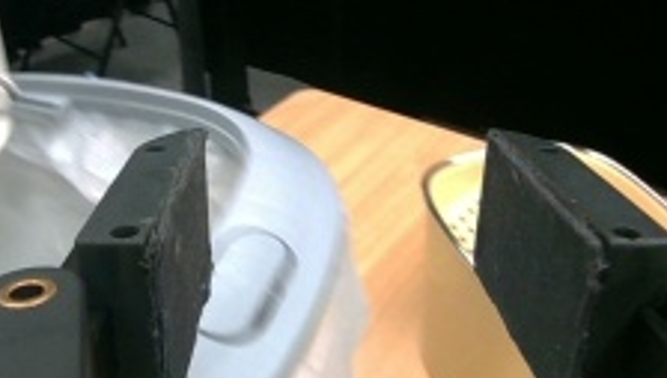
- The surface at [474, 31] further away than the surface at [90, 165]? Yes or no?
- Yes.
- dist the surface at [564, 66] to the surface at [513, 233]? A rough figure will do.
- 1176 mm.
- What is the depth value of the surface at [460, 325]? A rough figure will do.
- 400 mm.
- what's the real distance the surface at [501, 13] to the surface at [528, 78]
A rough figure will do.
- 132 mm.
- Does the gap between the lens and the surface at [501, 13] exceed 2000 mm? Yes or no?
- No.
